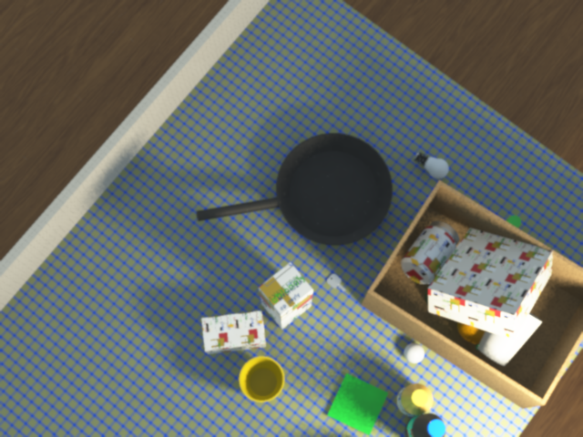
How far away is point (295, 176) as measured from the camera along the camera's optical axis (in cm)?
204.0

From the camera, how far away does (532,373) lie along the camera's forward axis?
194.5 centimetres

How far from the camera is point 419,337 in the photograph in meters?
1.908

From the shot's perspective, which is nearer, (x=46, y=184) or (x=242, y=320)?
(x=242, y=320)

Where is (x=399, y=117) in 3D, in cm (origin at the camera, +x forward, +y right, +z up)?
(207.4, 23.1, 21.5)

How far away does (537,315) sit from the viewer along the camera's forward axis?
197.3 cm

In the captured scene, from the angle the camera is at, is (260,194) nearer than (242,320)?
No

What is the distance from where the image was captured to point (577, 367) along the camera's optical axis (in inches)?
106.61

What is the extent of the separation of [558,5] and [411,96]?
1.109 meters

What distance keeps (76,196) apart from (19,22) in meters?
1.236

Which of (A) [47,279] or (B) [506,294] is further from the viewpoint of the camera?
(A) [47,279]

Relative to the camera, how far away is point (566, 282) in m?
1.934

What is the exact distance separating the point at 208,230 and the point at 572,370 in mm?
1245

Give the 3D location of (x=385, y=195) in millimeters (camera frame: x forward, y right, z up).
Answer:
(2004, 195, 48)

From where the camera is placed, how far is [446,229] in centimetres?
189.1

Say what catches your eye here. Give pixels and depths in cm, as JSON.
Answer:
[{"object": "bottle", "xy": [425, 426], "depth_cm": 173.3}, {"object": "bulb", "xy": [433, 165], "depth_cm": 201.1}]

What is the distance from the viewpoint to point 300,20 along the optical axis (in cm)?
212.7

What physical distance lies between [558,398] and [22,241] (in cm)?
156.9
